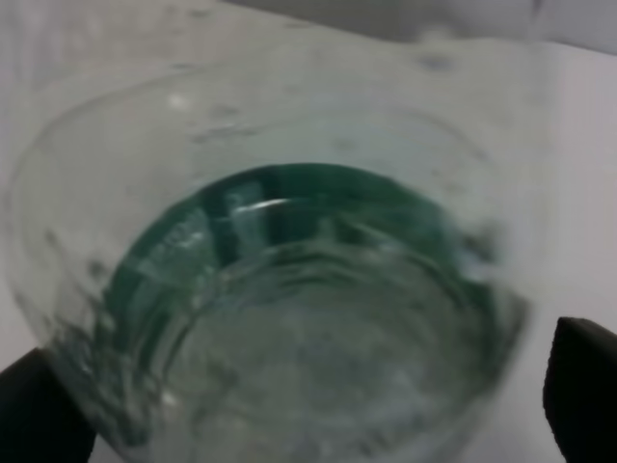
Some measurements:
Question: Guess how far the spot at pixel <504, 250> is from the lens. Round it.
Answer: 21 cm.

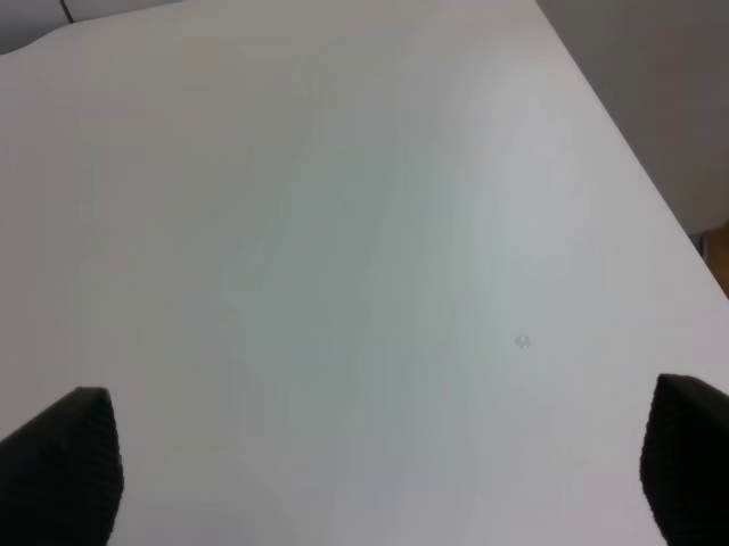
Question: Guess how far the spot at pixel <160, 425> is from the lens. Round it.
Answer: 38 cm.

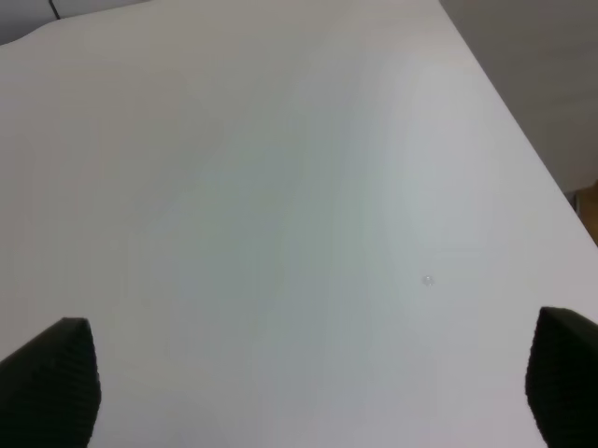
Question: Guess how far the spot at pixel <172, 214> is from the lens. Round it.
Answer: 45 cm.

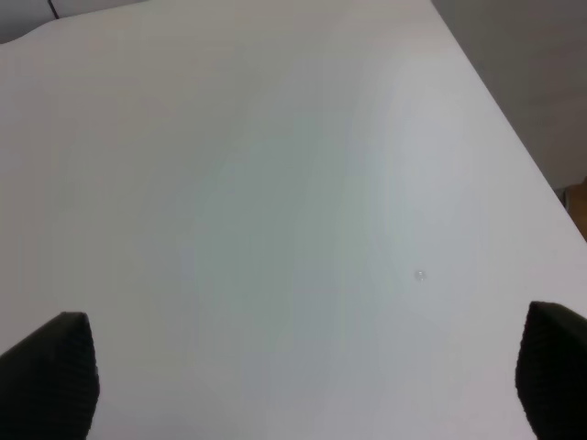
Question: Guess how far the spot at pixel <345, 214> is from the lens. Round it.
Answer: 44 cm.

